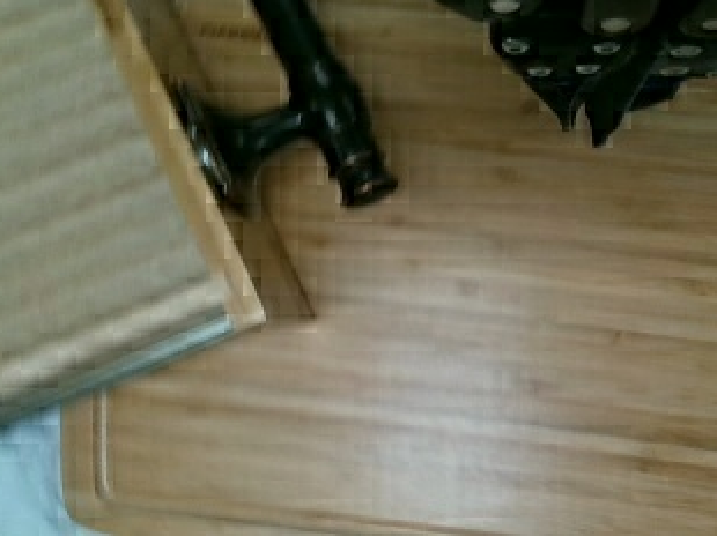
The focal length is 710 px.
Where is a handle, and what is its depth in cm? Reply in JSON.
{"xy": [318, 86], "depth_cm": 28.1}
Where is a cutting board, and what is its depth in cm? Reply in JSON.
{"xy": [593, 363], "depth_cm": 34.2}
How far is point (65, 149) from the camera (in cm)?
33.3
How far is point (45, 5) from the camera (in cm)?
33.9
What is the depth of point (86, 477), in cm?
33.7
